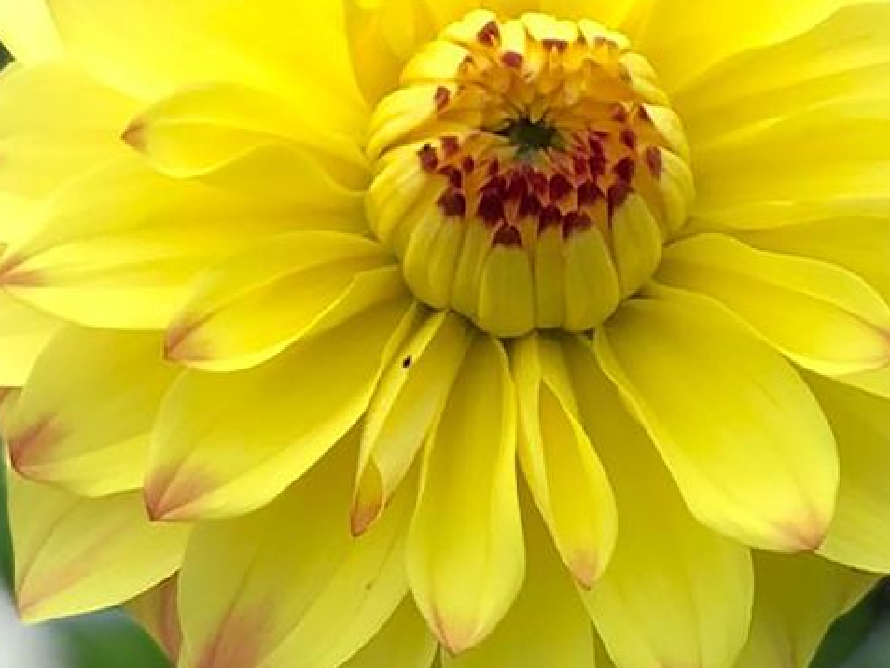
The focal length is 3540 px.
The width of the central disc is 29 mm.
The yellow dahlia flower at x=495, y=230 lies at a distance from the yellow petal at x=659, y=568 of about 37 mm.
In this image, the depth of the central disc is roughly 337 mm.
